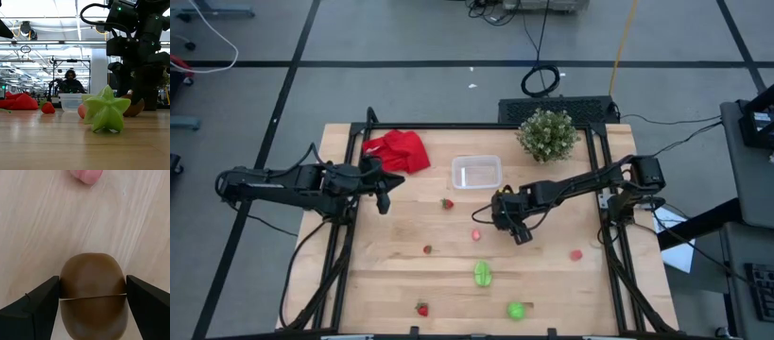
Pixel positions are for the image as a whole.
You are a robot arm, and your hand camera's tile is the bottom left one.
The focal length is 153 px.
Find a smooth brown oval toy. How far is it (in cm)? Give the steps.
Position in the image: (91, 293)
Edge pixels: (59, 296), (126, 296)
Span in the image = 126 - 59 = 67 px
Physical span ≈ 4.1 cm
Distance from the camera = focal length * physical span / span in the image = 153 * 4.1 / 67 = 9.4 cm
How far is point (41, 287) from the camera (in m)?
0.083
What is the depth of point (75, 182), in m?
0.099
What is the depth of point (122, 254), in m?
0.109
